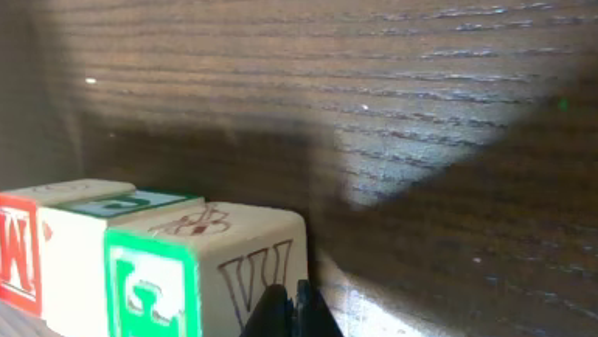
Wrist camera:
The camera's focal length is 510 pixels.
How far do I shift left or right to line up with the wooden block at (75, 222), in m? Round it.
0.04 m left.
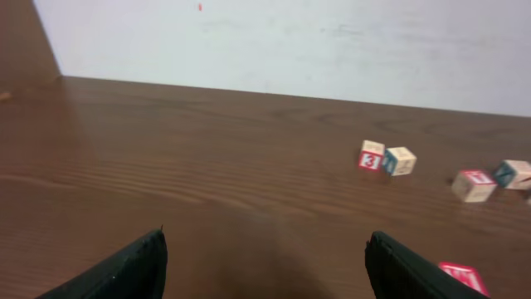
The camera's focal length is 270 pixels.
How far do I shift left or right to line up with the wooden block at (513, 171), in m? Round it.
0.33 m right.
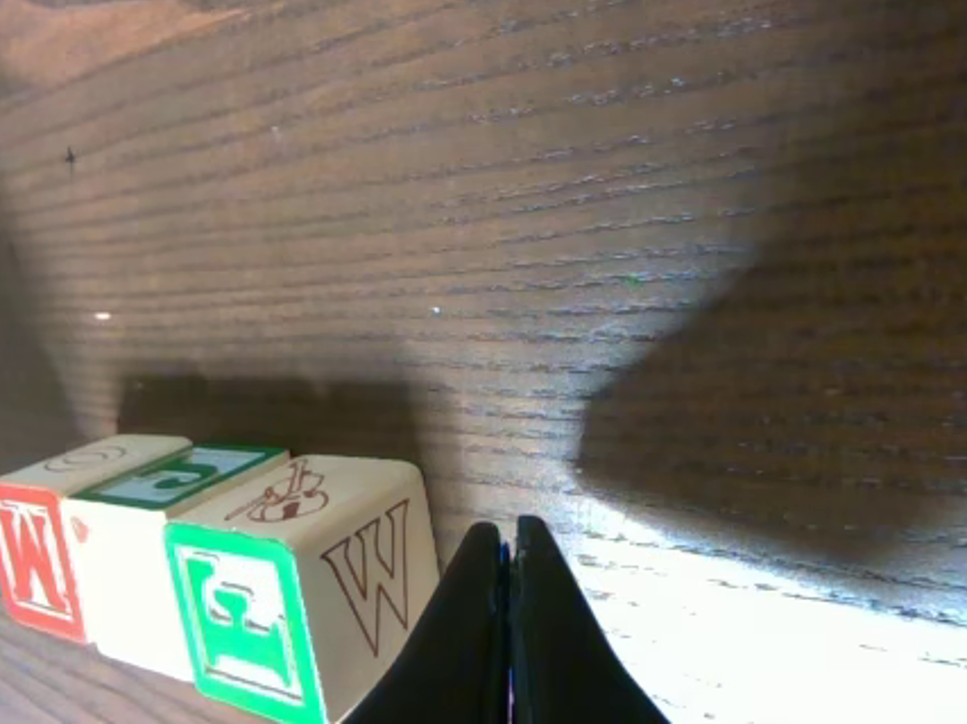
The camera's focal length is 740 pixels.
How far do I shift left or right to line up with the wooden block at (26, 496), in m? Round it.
0.09 m left.
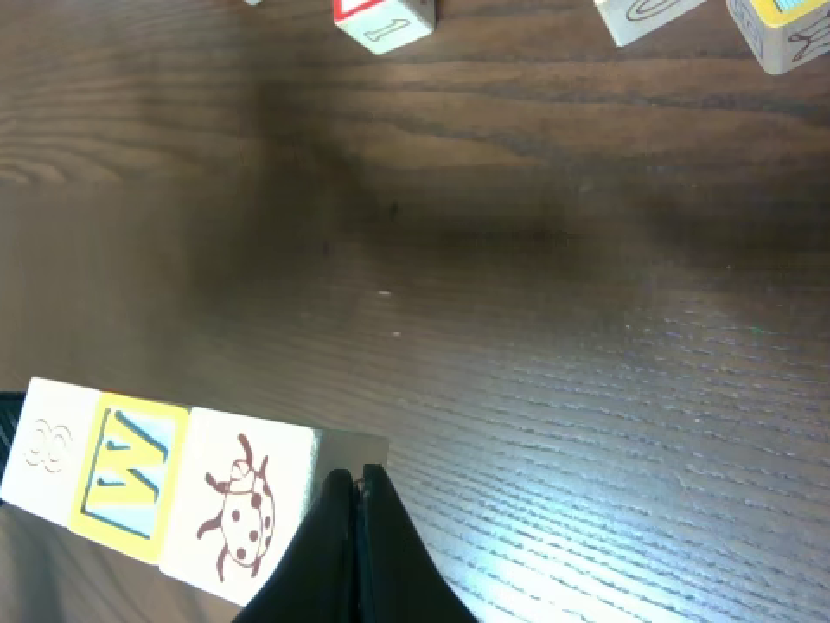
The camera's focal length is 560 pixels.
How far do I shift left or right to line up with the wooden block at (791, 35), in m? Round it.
0.11 m right.
